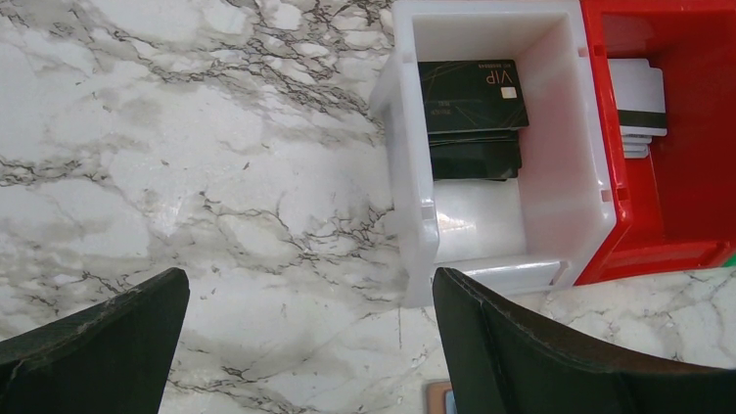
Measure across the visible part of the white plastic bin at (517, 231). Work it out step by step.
Physical size: about 12.9 cm
Edges: (389, 158), (599, 128)
Apparent size = sqrt((599 - 389)^2 + (158 - 128)^2) = 212 px
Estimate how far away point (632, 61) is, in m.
0.323
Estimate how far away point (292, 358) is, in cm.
29.0
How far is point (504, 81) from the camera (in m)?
0.304
